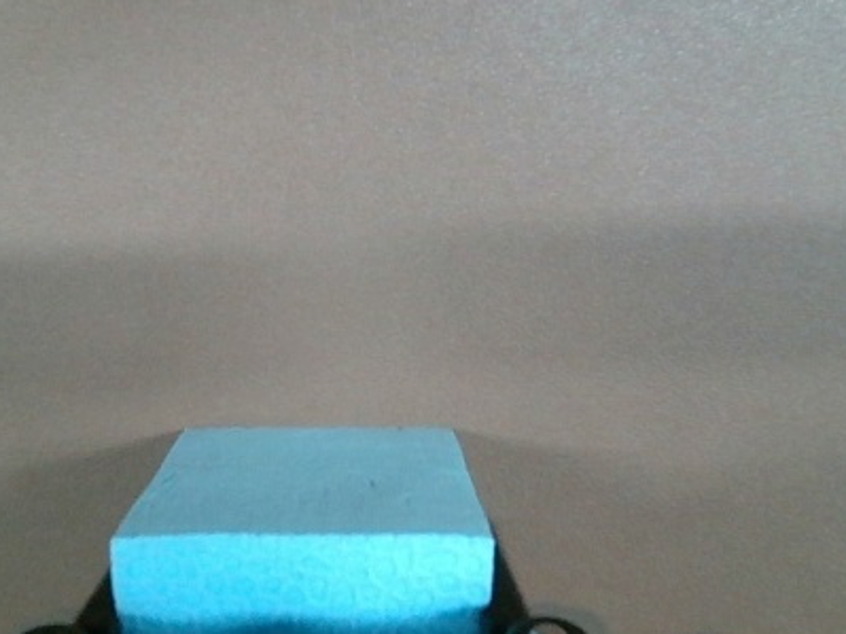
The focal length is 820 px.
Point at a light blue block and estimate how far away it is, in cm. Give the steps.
Pixel: (302, 571)
Opposite edges: (115, 594), (488, 594)
Size in pixels = 488 - 115 = 373 px
Actual size ≈ 5.7 cm
Distance = focal length * actual size / size in pixels = 820 * 5.7 / 373 = 12.5 cm
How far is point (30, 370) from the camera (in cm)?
17.7
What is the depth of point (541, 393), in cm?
17.9
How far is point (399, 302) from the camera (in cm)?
17.6
